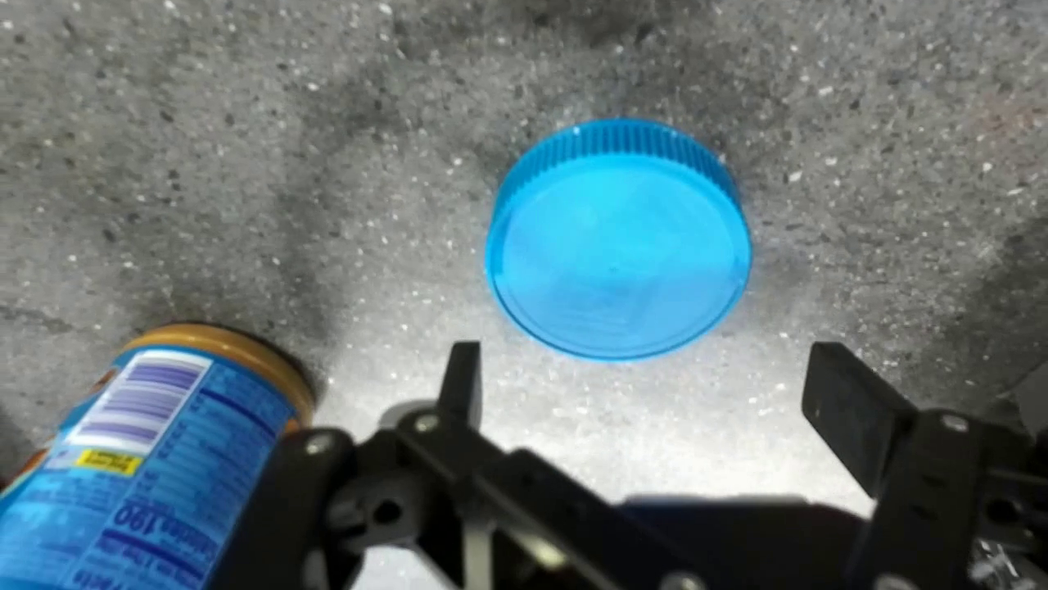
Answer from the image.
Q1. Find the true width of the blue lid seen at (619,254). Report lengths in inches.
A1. 2.4 in.

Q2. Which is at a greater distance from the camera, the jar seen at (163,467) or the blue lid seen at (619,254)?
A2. The jar.

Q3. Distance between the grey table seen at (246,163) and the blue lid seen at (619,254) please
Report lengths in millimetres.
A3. 109 mm.

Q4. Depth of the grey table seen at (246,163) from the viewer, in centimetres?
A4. 17.1 cm.

